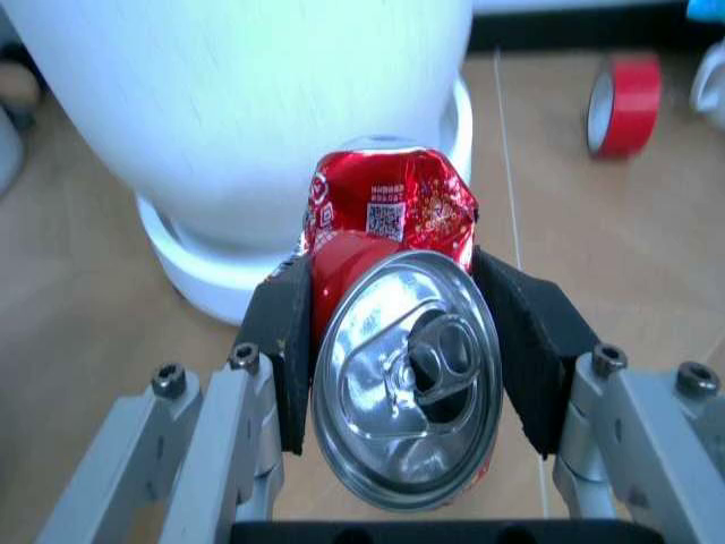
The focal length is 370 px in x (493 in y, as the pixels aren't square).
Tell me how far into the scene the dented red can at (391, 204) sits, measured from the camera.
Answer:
5.5 inches
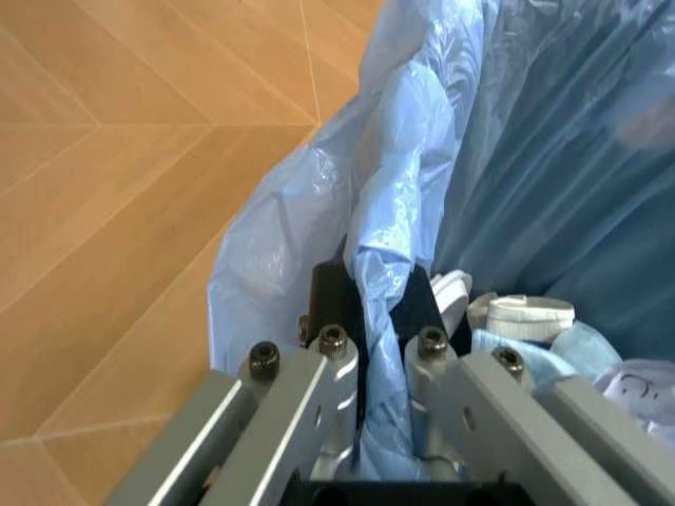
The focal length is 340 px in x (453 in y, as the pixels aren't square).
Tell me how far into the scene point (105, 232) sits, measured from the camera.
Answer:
20.4 inches
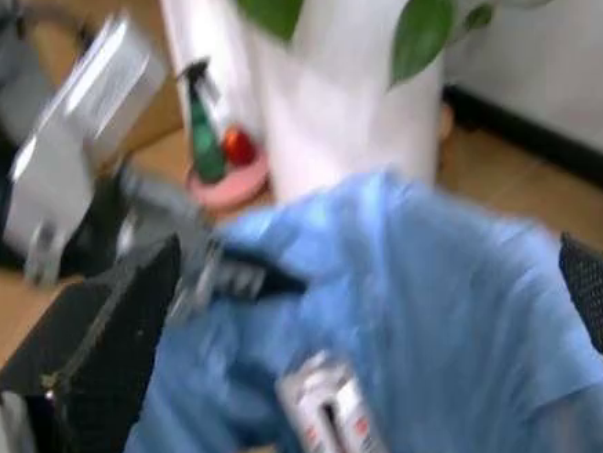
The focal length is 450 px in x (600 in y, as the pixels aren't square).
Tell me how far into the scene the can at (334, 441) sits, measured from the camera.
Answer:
10.2 inches
